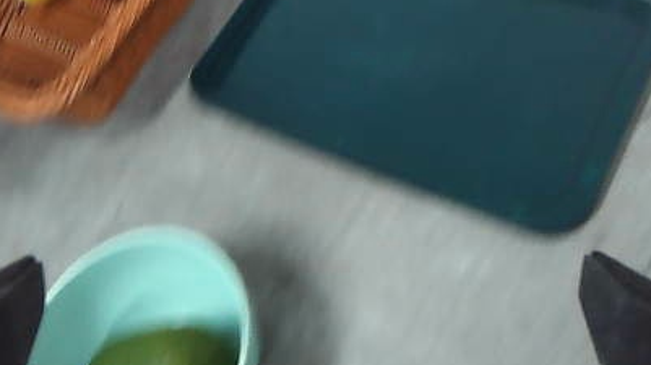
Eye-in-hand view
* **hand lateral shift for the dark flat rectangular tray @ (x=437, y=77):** Right 75 mm.
